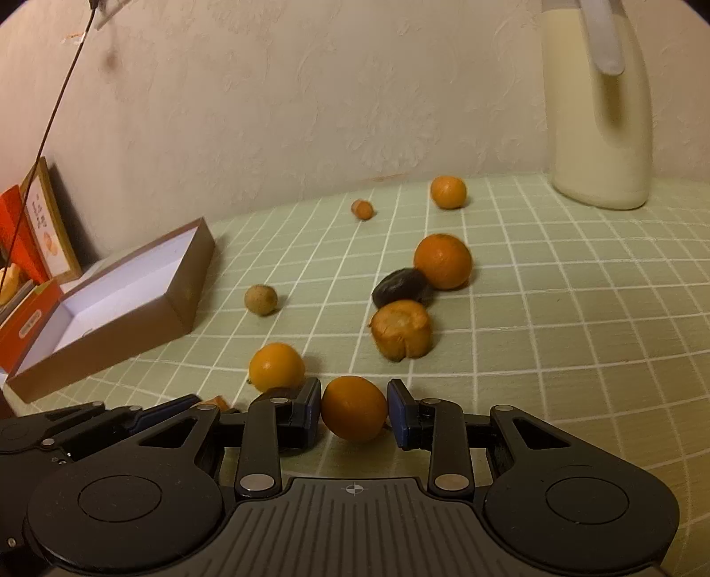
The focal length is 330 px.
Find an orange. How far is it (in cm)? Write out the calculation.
Pixel: (442, 257)
Opposite edges: (424, 239), (464, 282)
Span in pixels = sqrt((464 - 424)^2 + (282 - 239)^2) = 59 px
Physical span ≈ 4.2 cm
Distance from the camera = focal length * physical span / span in pixels = 330 * 4.2 / 59 = 23.5 cm
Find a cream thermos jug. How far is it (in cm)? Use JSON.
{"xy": [597, 99], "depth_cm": 20.0}
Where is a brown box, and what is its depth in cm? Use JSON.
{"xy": [146, 311], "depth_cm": 25.4}
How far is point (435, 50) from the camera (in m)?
0.315
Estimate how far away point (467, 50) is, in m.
0.305
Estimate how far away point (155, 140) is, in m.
0.461
